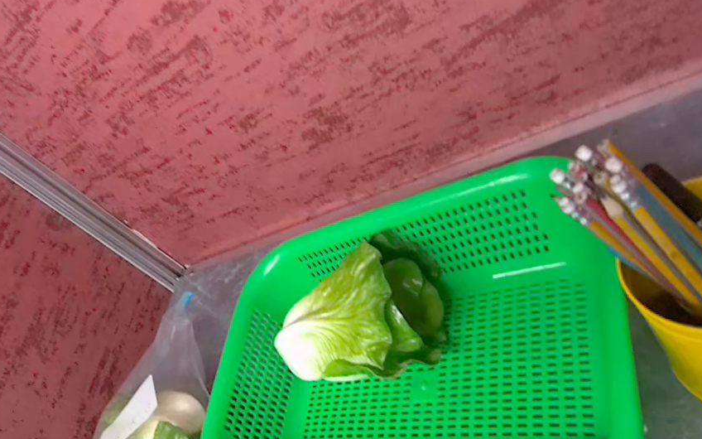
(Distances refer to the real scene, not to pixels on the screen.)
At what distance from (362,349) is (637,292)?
8.33 inches

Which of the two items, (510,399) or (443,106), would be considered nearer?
(510,399)

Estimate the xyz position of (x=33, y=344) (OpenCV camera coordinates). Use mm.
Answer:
(-462, 169, 733)

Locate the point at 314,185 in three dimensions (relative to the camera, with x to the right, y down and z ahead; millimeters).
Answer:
(-55, -40, 760)

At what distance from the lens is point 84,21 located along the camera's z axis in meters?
0.59

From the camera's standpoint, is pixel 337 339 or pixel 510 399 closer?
pixel 510 399

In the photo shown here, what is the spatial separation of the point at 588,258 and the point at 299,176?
1.224 ft

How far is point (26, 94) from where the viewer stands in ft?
2.23

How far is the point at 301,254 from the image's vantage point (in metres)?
0.61

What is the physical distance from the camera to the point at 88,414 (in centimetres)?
77.8

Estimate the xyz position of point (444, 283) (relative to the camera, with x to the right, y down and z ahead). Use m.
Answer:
(0.086, 0.061, 0.571)

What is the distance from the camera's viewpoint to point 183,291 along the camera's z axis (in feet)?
2.92

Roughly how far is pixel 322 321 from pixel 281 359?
119 mm

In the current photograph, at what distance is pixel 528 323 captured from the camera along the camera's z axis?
19.93 inches

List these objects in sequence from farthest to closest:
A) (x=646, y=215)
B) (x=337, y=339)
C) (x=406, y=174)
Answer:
(x=406, y=174), (x=337, y=339), (x=646, y=215)

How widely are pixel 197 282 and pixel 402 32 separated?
50.3 cm

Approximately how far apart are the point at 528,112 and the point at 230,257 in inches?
18.69

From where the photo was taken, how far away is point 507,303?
0.53 meters

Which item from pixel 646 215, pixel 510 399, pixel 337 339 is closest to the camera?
pixel 646 215

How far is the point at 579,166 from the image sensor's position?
1.110 feet

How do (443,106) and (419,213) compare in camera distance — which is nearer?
(419,213)

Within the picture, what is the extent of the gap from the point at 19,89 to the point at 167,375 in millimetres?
399

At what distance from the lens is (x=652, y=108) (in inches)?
22.33
